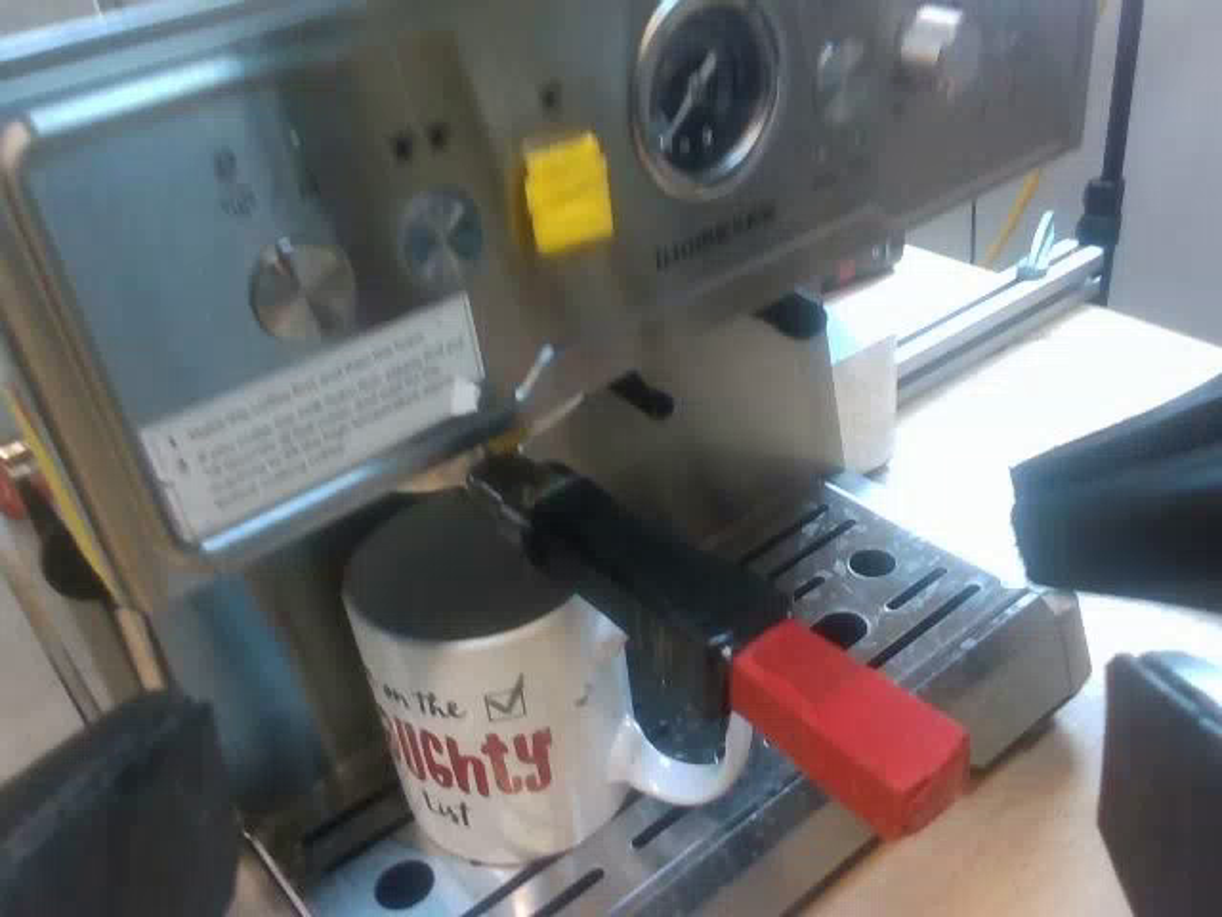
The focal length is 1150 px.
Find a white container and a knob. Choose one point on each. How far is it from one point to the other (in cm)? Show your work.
White container: at (863, 392), depth ≈ 59.0 cm
Knob: at (302, 289), depth ≈ 21.4 cm
Difference in the image plane ≈ 18.1 cm
Depth difference = 59.0 − 21.4 = 37.6 cm
Straight-line distance = √(difference in the image plane² + depth difference²) = √(18.1² + 37.6²) = 41.7 cm
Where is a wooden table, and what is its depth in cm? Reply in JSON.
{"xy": [1127, 383], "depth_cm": 66.5}
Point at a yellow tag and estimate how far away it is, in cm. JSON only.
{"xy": [568, 191], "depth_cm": 23.9}
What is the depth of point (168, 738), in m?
0.109
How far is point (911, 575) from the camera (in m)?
0.462
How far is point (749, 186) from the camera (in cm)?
28.0
